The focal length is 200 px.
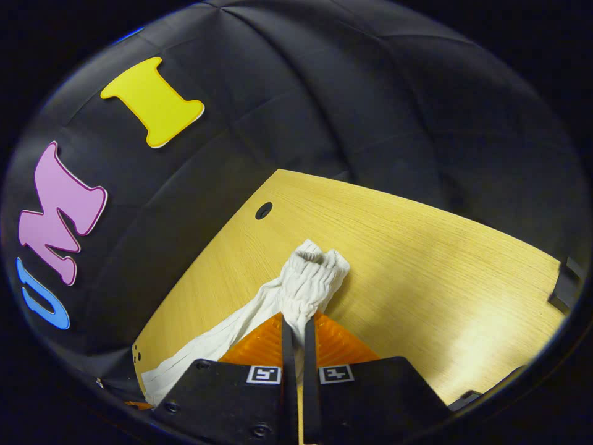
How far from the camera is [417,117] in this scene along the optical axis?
377 mm

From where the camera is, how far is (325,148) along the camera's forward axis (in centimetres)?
57.5

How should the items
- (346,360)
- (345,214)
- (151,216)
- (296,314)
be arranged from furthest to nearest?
(151,216), (345,214), (296,314), (346,360)

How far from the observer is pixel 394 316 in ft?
0.523

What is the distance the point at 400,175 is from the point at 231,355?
24.81 inches

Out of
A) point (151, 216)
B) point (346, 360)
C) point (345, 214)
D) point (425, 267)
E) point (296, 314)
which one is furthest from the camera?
point (151, 216)

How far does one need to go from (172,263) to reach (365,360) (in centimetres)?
58.1

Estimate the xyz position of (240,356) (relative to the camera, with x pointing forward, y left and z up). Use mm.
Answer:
(74, 27, -74)

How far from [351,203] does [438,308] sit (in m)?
0.219

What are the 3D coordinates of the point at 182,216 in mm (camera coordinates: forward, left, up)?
(466, 302, 19)

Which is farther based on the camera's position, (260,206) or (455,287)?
(260,206)

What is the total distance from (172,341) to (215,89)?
72.9cm

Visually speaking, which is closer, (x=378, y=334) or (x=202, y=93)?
(x=378, y=334)

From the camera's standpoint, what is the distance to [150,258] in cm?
43.5

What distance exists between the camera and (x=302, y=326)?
0.112 metres

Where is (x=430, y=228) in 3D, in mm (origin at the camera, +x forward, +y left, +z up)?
(196, -158, -7)

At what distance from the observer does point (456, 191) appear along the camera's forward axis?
0.459 m

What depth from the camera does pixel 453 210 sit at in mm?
514

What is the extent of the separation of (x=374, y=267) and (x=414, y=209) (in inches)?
4.03

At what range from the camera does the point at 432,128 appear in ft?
1.227

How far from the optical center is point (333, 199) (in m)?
0.338

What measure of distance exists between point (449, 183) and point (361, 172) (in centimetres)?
29.2

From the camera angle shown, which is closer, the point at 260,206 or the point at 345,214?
the point at 345,214
